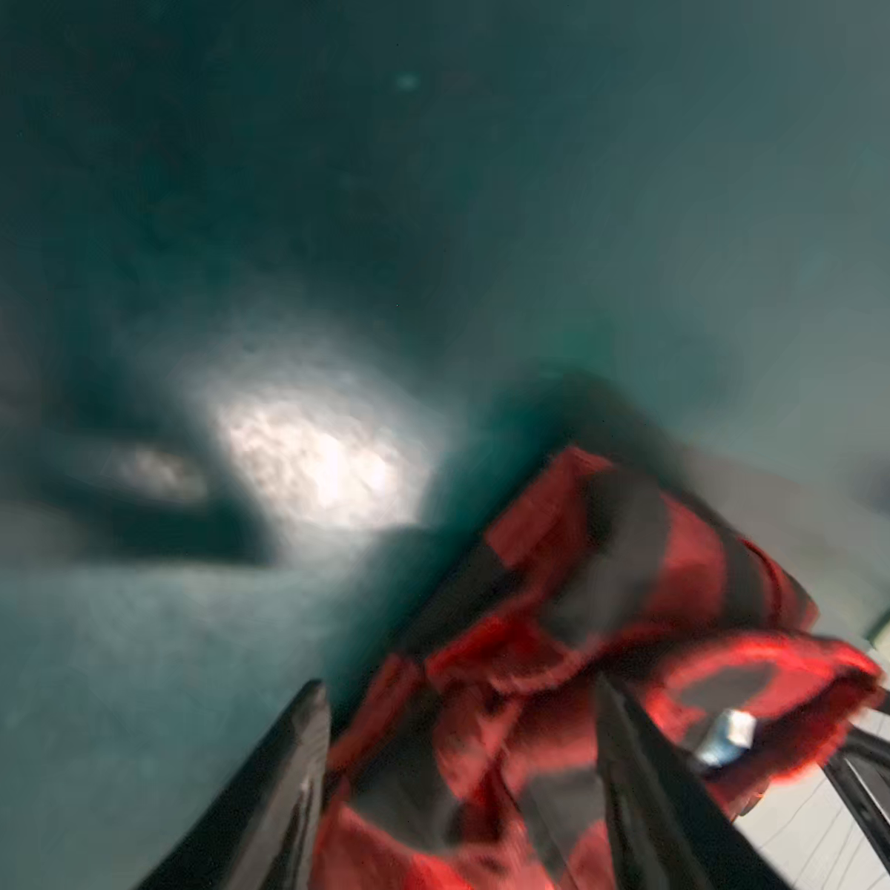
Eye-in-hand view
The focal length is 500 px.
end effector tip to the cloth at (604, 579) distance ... 42 mm
